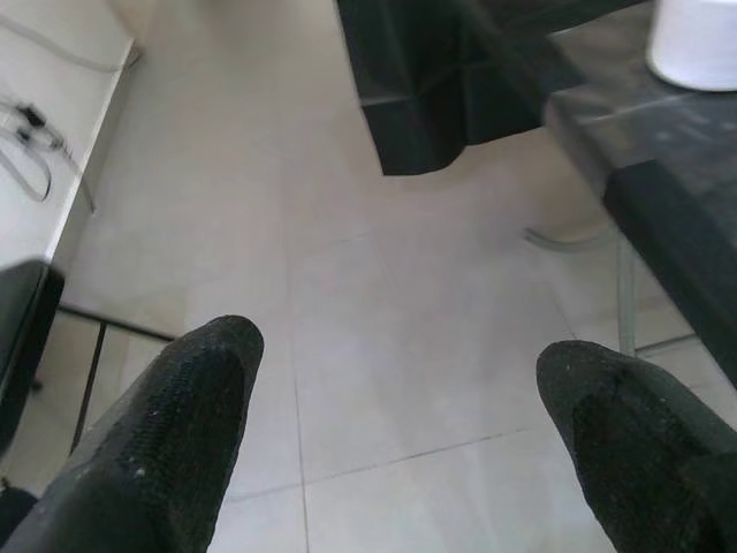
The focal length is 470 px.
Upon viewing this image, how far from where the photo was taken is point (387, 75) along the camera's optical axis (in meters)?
0.840

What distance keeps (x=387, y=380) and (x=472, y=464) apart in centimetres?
21.3

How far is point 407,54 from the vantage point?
797 mm

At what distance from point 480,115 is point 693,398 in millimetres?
954

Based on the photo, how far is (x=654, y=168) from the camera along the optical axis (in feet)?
0.924

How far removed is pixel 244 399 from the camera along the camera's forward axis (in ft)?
0.285

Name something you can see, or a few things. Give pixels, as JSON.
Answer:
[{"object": "floor", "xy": [380, 300]}]

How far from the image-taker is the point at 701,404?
67mm

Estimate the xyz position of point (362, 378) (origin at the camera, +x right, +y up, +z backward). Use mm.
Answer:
(-15, -201, -914)

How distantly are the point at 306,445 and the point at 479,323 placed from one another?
0.401 meters

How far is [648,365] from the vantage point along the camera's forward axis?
7.6 cm

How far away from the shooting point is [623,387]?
0.073 m

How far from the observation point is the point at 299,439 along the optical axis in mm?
885

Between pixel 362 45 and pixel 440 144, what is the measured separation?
257 mm

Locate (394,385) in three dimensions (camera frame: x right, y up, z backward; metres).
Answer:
(0.047, -0.209, -0.892)

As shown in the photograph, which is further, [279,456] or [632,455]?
[279,456]

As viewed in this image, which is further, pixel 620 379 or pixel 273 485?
pixel 273 485

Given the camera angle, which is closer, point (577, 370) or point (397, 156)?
point (577, 370)
